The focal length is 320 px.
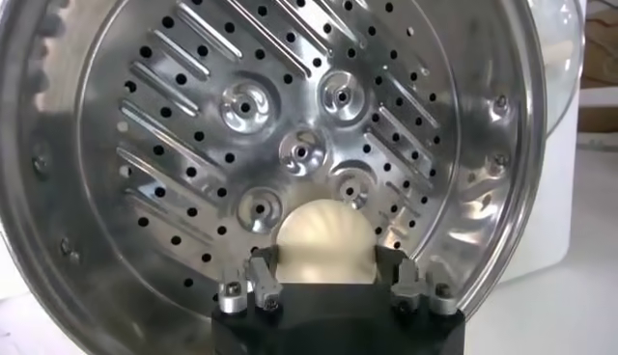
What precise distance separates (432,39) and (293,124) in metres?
0.130

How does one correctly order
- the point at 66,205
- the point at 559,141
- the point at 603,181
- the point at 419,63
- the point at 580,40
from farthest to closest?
the point at 603,181 → the point at 559,141 → the point at 580,40 → the point at 419,63 → the point at 66,205

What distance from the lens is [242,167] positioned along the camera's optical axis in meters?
0.225

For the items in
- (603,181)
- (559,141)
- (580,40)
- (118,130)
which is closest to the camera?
(118,130)

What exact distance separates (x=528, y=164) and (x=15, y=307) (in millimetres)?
485

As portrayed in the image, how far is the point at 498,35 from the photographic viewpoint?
205 mm

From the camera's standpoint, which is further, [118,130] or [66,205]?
[118,130]

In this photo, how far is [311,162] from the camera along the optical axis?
238 millimetres

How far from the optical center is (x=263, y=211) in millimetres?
236

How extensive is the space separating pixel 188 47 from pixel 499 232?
9.49 inches

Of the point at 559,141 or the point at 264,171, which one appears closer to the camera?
the point at 264,171

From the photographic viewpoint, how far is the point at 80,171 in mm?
182

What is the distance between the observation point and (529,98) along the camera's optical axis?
0.682 feet

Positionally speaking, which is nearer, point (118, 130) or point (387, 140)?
point (118, 130)

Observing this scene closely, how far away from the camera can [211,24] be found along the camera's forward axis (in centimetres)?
20.0

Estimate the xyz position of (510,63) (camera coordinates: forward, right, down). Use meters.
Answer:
(0.209, 0.130, -0.078)

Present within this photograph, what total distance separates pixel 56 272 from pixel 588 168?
139.7 cm

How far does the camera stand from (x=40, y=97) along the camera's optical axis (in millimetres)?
145

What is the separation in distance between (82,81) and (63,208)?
0.229 ft

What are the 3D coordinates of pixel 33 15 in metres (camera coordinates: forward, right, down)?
(0.126, -0.110, -0.065)

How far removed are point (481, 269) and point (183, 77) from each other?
0.775 ft

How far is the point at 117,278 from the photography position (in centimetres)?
18.9

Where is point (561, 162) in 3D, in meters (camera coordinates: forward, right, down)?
(0.527, 0.413, -0.031)
